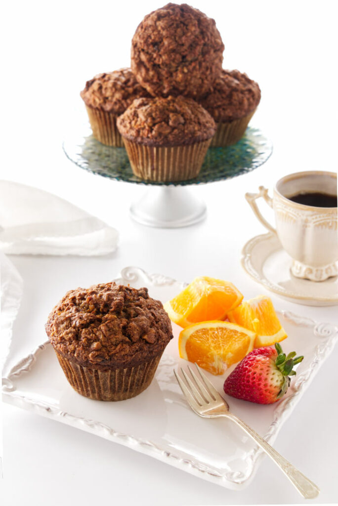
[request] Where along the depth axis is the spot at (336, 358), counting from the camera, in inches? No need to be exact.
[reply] about 26 in
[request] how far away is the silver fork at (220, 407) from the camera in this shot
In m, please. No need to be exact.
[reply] about 0.58 m
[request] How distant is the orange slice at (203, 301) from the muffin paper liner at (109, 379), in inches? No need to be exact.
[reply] about 4 in
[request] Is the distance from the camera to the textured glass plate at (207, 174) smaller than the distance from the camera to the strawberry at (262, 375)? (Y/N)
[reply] N
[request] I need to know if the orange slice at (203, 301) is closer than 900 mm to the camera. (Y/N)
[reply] Y
